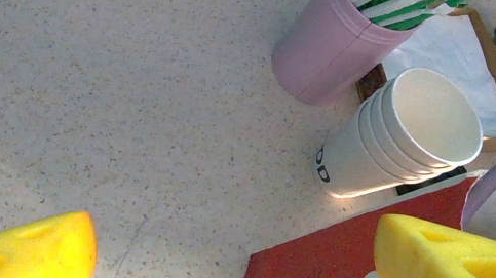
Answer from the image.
Relative to where the hand is now, is the pink cup at 333,45 left or right?
right
Robot self-check: advance 7 inches in gripper direction; still short of the pink cup at 333,45? (yes/no)
yes
